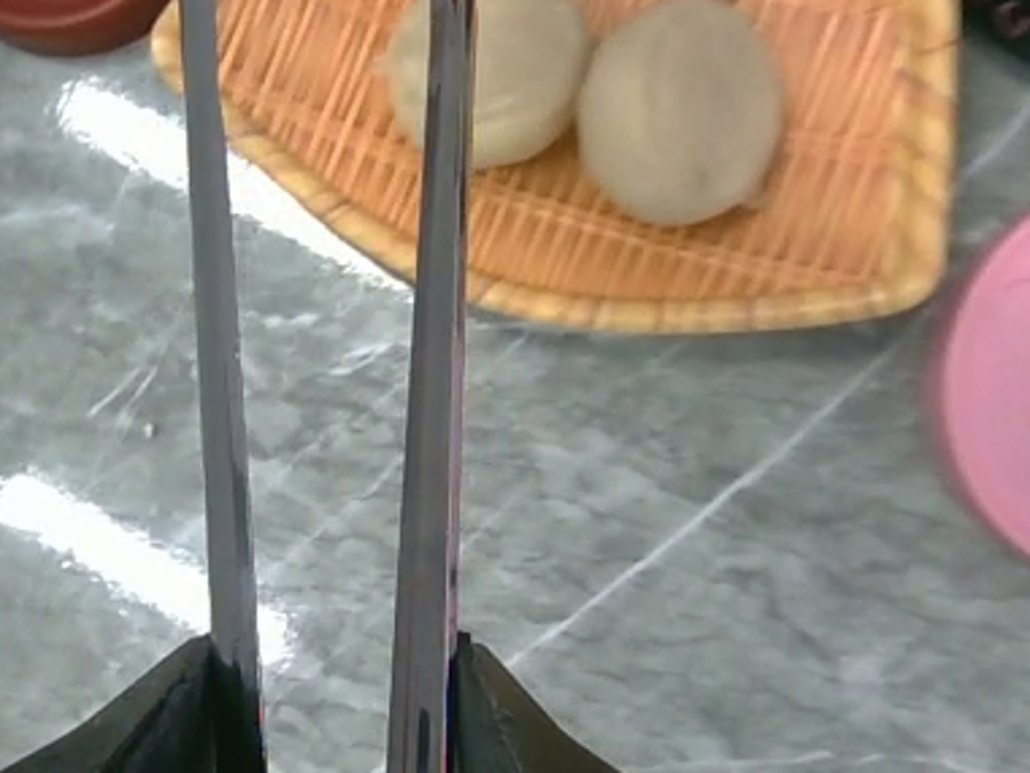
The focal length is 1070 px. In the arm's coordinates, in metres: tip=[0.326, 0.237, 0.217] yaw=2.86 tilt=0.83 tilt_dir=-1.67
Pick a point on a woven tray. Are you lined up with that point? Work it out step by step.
Woven tray: at (839, 187)
Spot straight below the gripper: (480, 549)
Error right in the picture ≈ 0.104 m
Error up in the picture ≈ 0.106 m
Picture right, in the arm's axes = (cos(yaw), sin(yaw)) = (cos(2.86), sin(2.86)) = (-0.961, 0.278)
Picture up, in the arm's axes = (-sin(yaw), cos(yaw)) = (-0.278, -0.961)
Move = error right × picture right + error up × picture up = 0.104 × (-0.961, 0.278) + 0.106 × (-0.278, -0.961) = (-0.129, -0.073) m
New position = tip + move = (0.326, 0.237) + (-0.129, -0.073) = (0.197, 0.164) m
Distance to move = √((-0.129)² + (-0.073)²) = 0.148 m
Lined up (within 0.02 m)? 0.148 ≥ 0.02, so no
